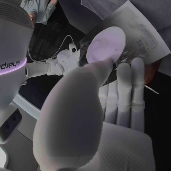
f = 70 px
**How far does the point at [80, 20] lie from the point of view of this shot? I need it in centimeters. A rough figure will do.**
39 cm

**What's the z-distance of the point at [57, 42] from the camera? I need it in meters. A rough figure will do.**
1.16 m

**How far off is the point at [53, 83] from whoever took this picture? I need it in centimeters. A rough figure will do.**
127 cm

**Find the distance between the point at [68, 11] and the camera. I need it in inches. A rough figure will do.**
14 in

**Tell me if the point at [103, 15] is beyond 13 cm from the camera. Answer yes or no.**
yes

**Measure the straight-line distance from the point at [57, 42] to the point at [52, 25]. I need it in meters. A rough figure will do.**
0.28 m

